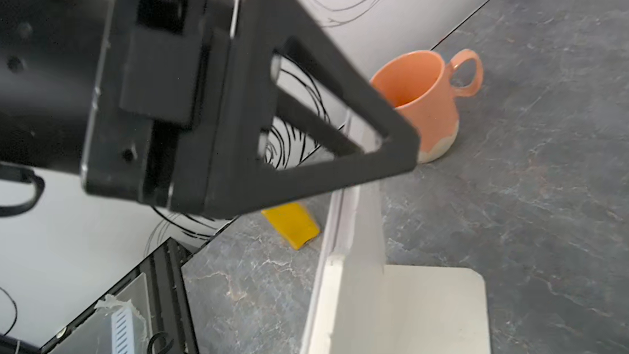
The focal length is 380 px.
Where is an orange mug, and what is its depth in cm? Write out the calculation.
Position in the image: (412, 80)
Edge pixels: (414, 51), (458, 126)
Size in pixels = √((458 − 414)² + (126 − 51)²) = 87 px
Real size ≈ 9.6 cm
Depth = focal length × real size / size in pixels = 380 × 9.6 / 87 = 41.9 cm
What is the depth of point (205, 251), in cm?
56.7
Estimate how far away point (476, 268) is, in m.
0.355
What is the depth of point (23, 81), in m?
0.101
